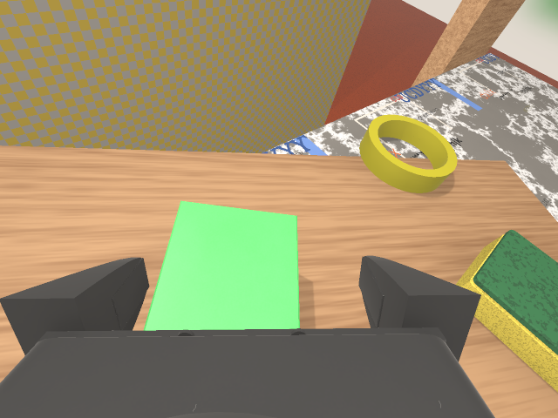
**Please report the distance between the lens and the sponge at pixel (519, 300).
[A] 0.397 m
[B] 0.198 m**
[B]

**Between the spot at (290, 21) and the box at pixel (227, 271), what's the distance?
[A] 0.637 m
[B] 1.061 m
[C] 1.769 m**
[A]

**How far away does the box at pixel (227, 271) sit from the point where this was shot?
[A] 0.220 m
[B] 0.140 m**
[B]

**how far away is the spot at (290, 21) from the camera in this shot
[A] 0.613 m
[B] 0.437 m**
[A]

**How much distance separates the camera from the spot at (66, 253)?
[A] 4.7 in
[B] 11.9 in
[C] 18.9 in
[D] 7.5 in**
[D]

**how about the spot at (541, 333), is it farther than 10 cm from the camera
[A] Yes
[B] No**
[A]

